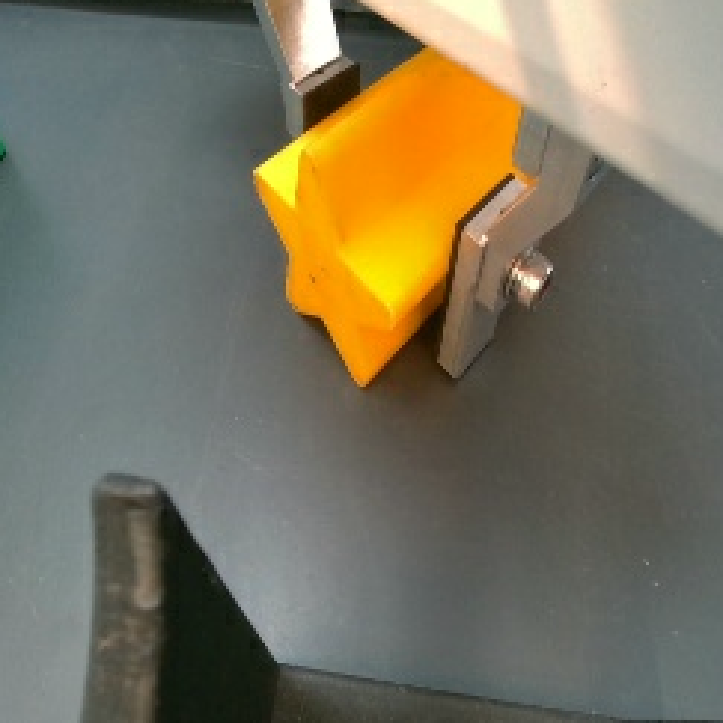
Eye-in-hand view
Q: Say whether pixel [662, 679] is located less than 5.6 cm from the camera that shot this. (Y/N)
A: N
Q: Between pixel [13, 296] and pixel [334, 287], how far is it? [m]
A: Approximately 0.110 m
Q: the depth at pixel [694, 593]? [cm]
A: Approximately 10.9 cm
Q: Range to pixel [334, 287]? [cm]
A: Approximately 12.4 cm
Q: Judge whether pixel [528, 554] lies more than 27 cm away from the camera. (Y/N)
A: N
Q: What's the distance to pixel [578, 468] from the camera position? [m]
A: Approximately 0.123 m
